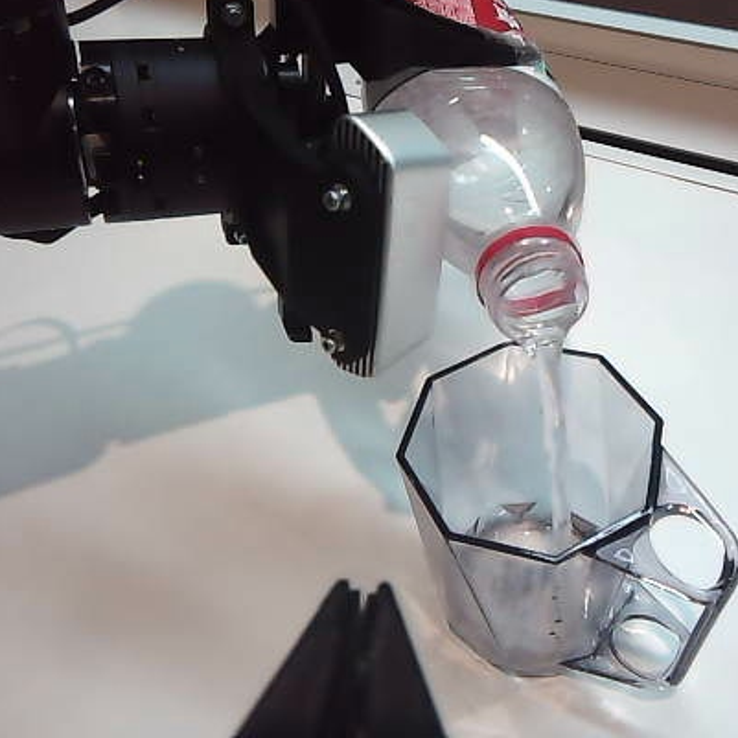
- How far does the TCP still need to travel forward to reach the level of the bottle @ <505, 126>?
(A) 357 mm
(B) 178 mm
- B
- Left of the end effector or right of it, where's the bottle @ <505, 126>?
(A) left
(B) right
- B
